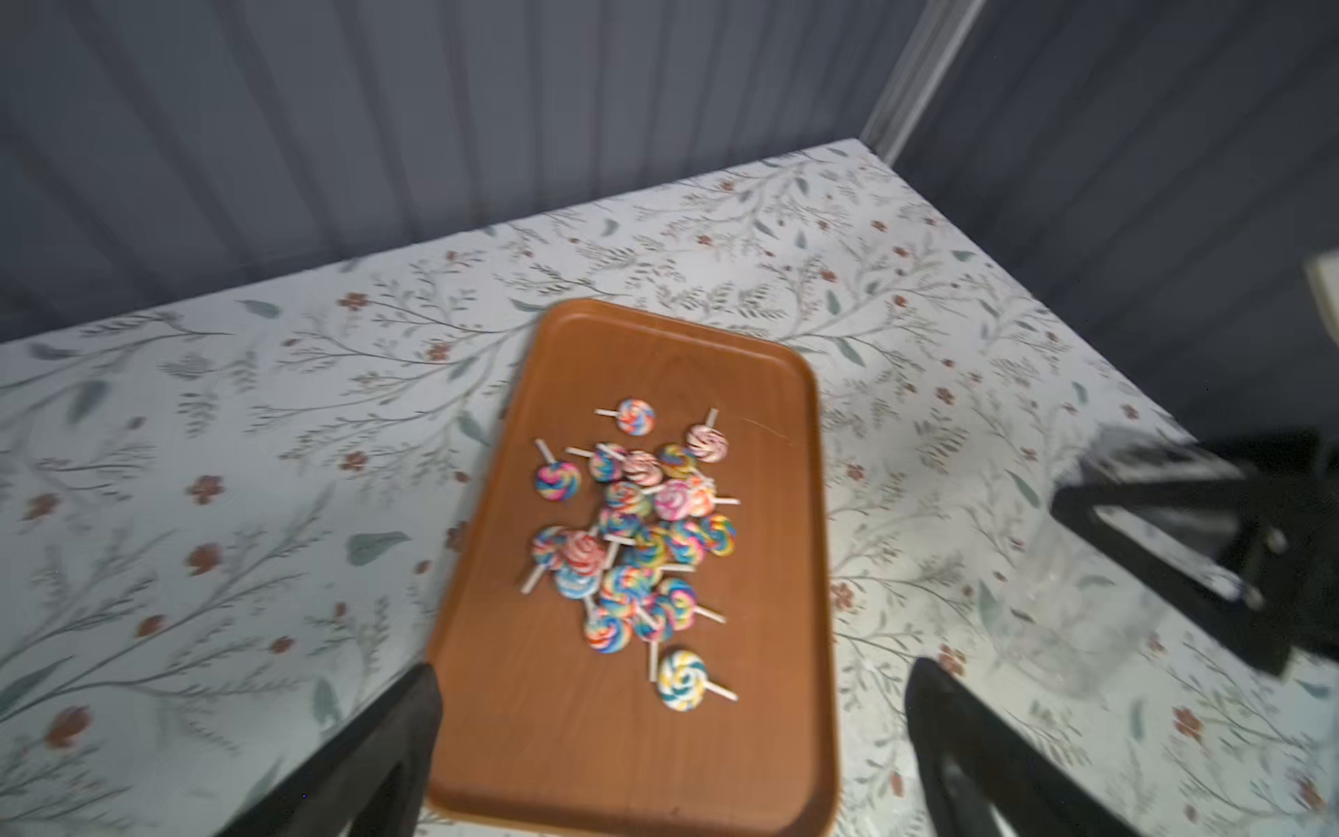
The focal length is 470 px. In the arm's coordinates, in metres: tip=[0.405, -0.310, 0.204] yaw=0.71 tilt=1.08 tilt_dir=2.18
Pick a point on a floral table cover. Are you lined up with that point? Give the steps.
Floral table cover: pixel (244, 443)
Where the gripper would land if lowered vertically: (604, 729)
Gap right in the image ≈ -0.227 m
Gap up in the image ≈ 0.135 m
Image right, in the arm's axes = (cos(yaw), sin(yaw)) = (cos(0.71), sin(0.71)) = (0.758, 0.652)
Image up, in the arm's axes = (-sin(yaw), cos(yaw)) = (-0.652, 0.758)
Move = gap right × image right + gap up × image up = -0.227 × (0.758, 0.652) + 0.135 × (-0.652, 0.758) = (-0.260, -0.046) m
New position = tip + move = (0.405, -0.310) + (-0.260, -0.046) = (0.145, -0.356) m
Length of the move = √((-0.260)² + (-0.046)²) = 0.264 m
Lined up (within 0.02 m)? 0.264 ≥ 0.02, so no
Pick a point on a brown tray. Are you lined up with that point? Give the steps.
Brown tray: pixel (565, 751)
Where the gripper would land if lowered vertically: (604, 729)
Gap right in the image ≈ -0.019 m
Gap up in the image ≈ -0.010 m
Image right, in the arm's axes = (cos(yaw), sin(yaw)) = (cos(0.71), sin(0.71)) = (0.758, 0.652)
Image up, in the arm's axes = (-sin(yaw), cos(yaw)) = (-0.652, 0.758)
Move = gap right × image right + gap up × image up = -0.019 × (0.758, 0.652) + (-0.010) × (-0.652, 0.758) = (-0.008, -0.020) m
New position = tip + move = (0.405, -0.310) + (-0.008, -0.020) = (0.397, -0.330) m
Length of the move = √((-0.008)² + (-0.020)²) = 0.022 m
Lined up (within 0.02 m)? 0.022 ≥ 0.02, so no
